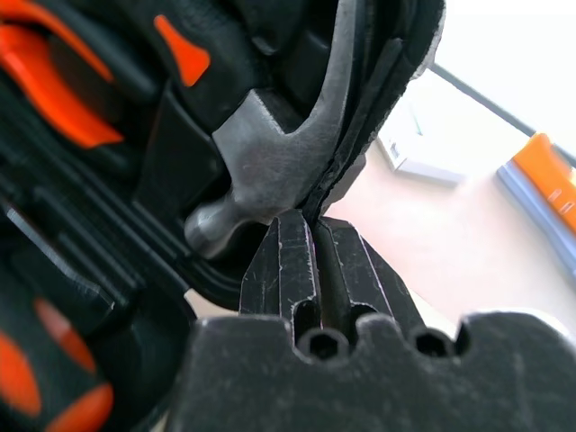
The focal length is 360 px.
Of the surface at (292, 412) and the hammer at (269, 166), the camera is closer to the surface at (292, 412).
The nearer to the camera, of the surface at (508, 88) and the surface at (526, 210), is the surface at (526, 210).
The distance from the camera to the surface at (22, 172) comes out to 15.4 centimeters.
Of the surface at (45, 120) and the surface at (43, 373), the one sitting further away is the surface at (45, 120).
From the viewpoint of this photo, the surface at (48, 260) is 13.7 centimeters away.
